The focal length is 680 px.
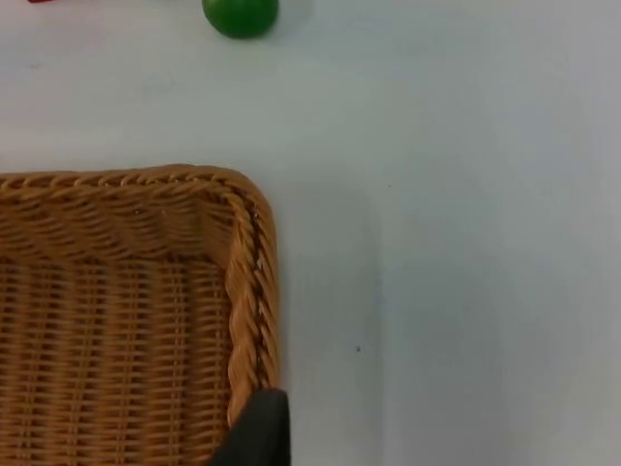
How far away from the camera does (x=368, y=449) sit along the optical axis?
13.49 inches

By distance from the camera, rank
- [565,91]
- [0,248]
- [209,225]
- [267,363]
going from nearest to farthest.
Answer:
[267,363] < [209,225] < [0,248] < [565,91]

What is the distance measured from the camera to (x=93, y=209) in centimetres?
34.0

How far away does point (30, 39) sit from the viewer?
1.442 feet

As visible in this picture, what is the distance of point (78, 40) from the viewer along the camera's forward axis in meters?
0.44

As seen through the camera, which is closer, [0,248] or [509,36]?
[0,248]

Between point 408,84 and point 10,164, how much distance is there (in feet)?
0.79

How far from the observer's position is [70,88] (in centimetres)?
42.5

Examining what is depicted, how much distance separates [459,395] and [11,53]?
34.1 centimetres

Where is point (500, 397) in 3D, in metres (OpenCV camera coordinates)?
(0.097, 0.084, 0.346)

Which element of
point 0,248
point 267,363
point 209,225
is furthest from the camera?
point 0,248

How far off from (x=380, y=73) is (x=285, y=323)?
0.16 m

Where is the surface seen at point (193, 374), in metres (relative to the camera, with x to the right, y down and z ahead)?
(-0.061, 0.074, 0.354)

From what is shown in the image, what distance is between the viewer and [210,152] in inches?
15.93

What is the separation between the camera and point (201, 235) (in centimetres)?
35.4

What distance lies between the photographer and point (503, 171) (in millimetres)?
388

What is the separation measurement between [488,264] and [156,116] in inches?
8.40

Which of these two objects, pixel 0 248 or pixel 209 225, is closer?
pixel 209 225

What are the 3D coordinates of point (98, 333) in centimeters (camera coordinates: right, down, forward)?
(-11.3, 5.4, 36.7)

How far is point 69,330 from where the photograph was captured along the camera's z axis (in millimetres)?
366

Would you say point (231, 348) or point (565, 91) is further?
point (565, 91)

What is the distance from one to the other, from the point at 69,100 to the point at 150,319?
0.500ft

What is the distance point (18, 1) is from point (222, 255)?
23.4 cm
